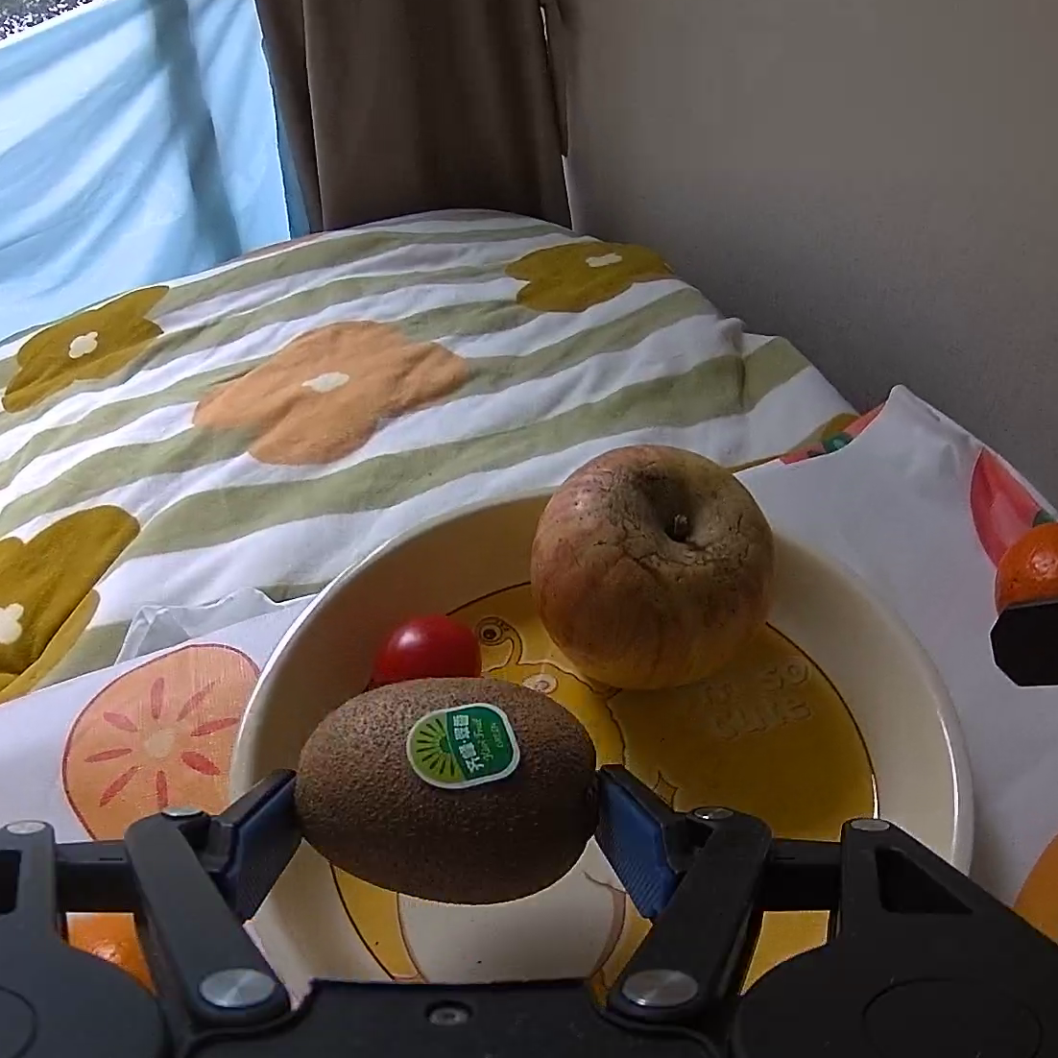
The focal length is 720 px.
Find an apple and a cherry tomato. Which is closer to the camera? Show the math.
Apple: pixel (650, 555), depth ≈ 17.5 cm
Cherry tomato: pixel (431, 645), depth ≈ 20.7 cm
Comparison: 17.5 < 20.7
Closer: apple
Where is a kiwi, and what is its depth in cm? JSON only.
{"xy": [468, 841], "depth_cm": 12.3}
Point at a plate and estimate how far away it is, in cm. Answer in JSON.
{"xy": [831, 719], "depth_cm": 19.8}
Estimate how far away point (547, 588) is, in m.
0.19
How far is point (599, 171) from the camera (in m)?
1.09
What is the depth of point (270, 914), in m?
0.15
